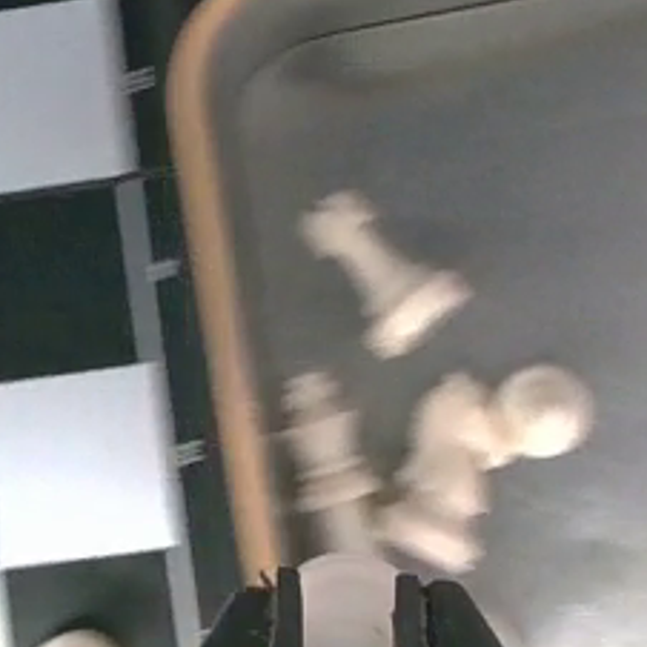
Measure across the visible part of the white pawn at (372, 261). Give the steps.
True span ≈ 2.9 cm
Opposite edges: (322, 202), (430, 331)
Span in the image = √((430 − 322)² + (331 − 202)²) = 168 px
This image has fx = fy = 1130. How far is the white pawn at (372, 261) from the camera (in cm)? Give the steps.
Depth = focal length × true span / span in the image = 1130 × 2.9 / 168 = 19.5 cm
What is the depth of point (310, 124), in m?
0.203
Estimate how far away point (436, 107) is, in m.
0.202
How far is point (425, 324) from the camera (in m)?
0.186
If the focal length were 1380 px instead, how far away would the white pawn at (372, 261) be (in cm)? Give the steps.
Depth = focal length × true span / span in the image = 1380 × 2.9 / 168 = 23.8 cm
